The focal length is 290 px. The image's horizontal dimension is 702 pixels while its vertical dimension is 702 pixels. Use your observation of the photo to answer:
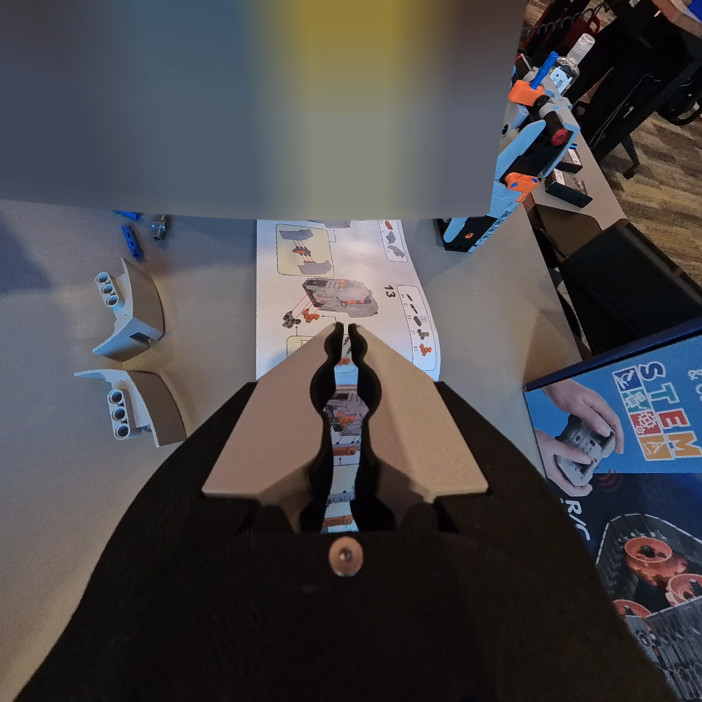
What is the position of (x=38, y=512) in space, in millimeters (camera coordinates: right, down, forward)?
(-139, 72, 131)

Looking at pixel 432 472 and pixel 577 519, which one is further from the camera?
pixel 577 519

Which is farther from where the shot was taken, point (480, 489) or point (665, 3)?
point (665, 3)

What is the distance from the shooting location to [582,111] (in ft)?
7.275

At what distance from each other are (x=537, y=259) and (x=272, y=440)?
33.4 centimetres

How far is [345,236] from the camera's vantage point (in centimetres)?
23.9

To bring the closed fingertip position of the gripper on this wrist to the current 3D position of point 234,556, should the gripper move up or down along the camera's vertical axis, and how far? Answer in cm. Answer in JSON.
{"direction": "down", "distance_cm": 4.8}

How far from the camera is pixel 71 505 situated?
13.5cm

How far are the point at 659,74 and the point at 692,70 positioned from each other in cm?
13.5

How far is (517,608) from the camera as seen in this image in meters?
0.044

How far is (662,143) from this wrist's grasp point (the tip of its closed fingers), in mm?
4137

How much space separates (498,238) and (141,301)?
1.020ft

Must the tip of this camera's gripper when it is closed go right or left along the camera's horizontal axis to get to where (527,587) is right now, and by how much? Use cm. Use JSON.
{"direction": "right", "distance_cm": 2.9}

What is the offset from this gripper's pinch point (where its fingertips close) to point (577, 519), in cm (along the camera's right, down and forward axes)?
(14.4, 11.9, 3.2)

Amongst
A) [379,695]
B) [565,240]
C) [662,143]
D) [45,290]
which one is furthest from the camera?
[662,143]

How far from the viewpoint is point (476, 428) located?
0.260 feet

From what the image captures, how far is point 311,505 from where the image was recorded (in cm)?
15.6

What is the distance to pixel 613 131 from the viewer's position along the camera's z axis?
1655 millimetres

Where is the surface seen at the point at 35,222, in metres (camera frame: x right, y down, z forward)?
(-0.191, -0.078, 0.179)

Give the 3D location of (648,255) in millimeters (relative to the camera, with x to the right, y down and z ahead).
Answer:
(258, -83, 255)

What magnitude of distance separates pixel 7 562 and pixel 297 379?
0.151 metres

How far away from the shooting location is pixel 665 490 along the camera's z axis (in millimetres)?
143

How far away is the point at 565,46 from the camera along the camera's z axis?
2019mm

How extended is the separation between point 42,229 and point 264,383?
19.7cm

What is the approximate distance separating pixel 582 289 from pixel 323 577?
0.367 meters

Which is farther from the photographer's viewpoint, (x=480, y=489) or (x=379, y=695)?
(x=480, y=489)

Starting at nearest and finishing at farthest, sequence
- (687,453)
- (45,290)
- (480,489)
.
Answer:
(480,489)
(687,453)
(45,290)
